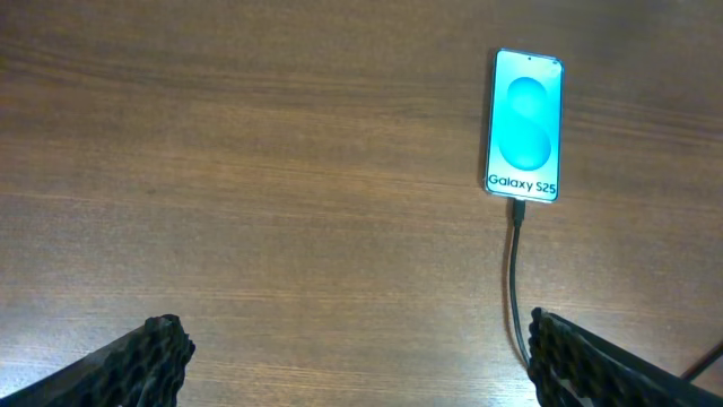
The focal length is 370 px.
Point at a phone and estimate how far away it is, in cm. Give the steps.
Pixel: (525, 114)
Opposite edges: (490, 122), (559, 128)
Apparent size = sqrt((559 - 490)^2 + (128 - 122)^2) = 69 px
Actual size: about 6.8 cm
Distance from the camera = focal length * actual size / apparent size = 370 * 6.8 / 69 = 36.5 cm
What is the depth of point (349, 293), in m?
0.306
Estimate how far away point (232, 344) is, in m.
0.289
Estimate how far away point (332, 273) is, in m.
0.307
